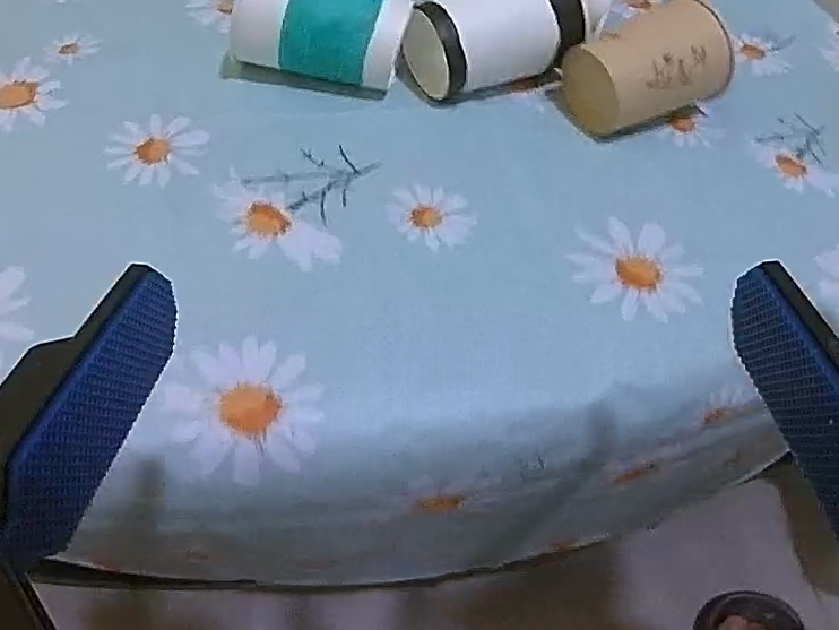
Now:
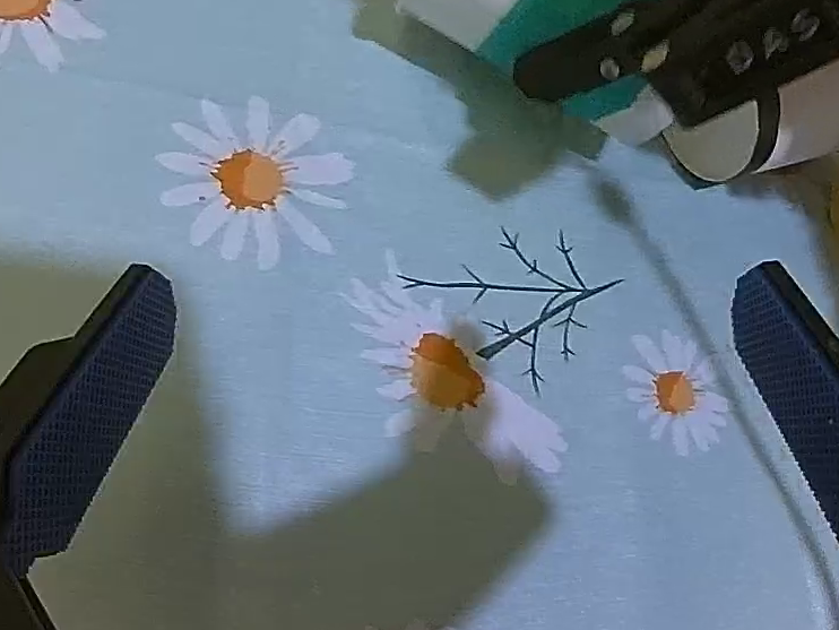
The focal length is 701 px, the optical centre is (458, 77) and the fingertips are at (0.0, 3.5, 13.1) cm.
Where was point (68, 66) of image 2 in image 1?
[50, 122]
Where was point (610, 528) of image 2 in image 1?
[376, 288]
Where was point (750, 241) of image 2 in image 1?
[484, 130]
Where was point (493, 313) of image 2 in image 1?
[296, 189]
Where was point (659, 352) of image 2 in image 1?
[413, 196]
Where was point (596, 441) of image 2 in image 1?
[367, 245]
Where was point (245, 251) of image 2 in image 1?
[152, 181]
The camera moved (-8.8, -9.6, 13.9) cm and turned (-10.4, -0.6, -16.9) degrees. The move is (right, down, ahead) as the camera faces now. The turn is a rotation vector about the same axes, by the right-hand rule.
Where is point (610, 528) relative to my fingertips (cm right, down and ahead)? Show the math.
Match in image 1: (376, 288)
Lens distortion: too large to triangulate
Depth by eye: about 15.6 cm
Right of the camera: about 4.0 cm
Down from the camera: about 12.0 cm
Offset = (right, down, depth) - fingertips = (4.0, 12.0, 15.6) - (0.0, 3.5, 13.1) = (4.0, 8.5, 2.5) cm
Between the fingers? no
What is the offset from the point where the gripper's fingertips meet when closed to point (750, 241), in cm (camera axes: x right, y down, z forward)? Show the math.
Match in image 1: (484, 130)
Lens distortion: too large to triangulate
Depth by eye: about 24.3 cm
Right of the camera: about 11.0 cm
Down from the camera: about 6.2 cm
Offset = (right, down, depth) - fingertips = (11.0, 6.2, 24.3) - (0.0, 3.5, 13.1) = (11.0, 2.7, 11.2) cm
Between the fingers? no
